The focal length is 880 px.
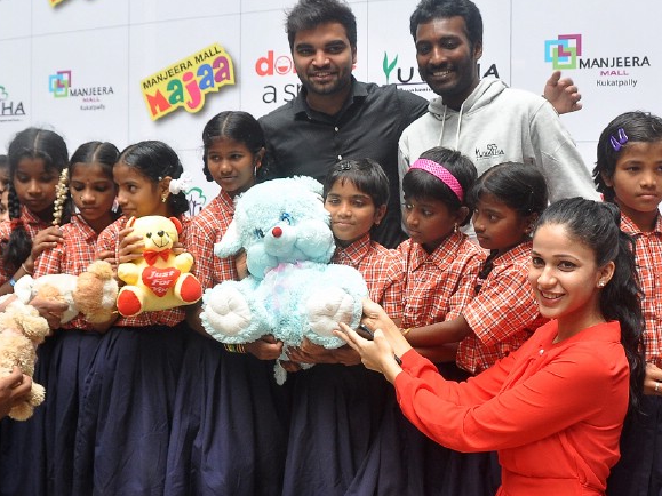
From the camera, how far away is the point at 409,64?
4.32 m

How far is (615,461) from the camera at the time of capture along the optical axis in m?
2.05

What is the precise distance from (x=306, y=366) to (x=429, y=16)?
1289mm

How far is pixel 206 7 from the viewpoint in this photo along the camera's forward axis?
15.7ft

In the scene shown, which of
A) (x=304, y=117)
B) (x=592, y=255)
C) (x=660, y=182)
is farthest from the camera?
(x=304, y=117)

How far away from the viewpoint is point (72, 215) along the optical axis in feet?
9.83

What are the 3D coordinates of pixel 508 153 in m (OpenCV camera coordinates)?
(0.60, -0.32, 2.97)

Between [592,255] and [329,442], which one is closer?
[592,255]

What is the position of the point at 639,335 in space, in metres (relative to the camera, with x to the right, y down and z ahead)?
(0.74, 0.21, 2.08)

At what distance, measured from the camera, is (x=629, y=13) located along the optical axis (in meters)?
3.82

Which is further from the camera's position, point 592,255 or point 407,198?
point 407,198

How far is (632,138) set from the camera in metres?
2.38

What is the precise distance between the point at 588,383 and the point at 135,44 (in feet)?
12.5

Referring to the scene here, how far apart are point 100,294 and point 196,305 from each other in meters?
0.31

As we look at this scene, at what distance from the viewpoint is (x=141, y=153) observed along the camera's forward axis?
2.80m

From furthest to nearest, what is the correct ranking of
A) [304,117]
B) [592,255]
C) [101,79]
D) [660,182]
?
1. [101,79]
2. [304,117]
3. [660,182]
4. [592,255]

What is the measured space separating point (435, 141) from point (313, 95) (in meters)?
0.47

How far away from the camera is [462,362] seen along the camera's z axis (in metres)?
2.46

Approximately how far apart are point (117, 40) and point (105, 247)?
2.66 metres

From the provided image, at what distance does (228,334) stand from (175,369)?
0.45 metres

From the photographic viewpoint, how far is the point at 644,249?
7.67 ft

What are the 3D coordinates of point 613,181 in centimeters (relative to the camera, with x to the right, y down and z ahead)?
(79, -19, 244)

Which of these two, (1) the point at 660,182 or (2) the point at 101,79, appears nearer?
(1) the point at 660,182
